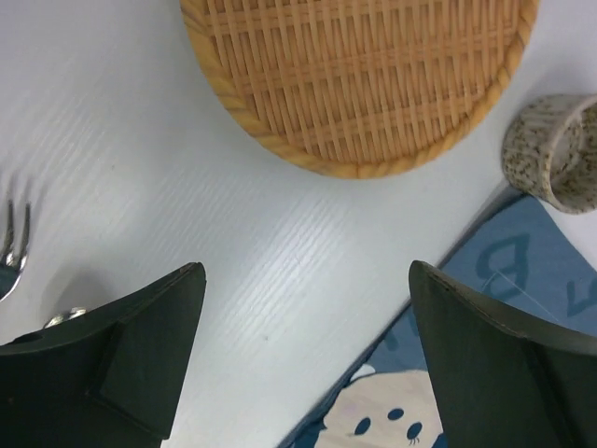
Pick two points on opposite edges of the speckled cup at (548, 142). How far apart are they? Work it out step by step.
True span ≈ 6.6 cm
Endpoints: (548, 96), (548, 203)
Apparent span = 203 − 96 = 107 px
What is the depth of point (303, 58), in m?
0.17
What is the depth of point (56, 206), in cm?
18.3
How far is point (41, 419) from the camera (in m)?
0.06
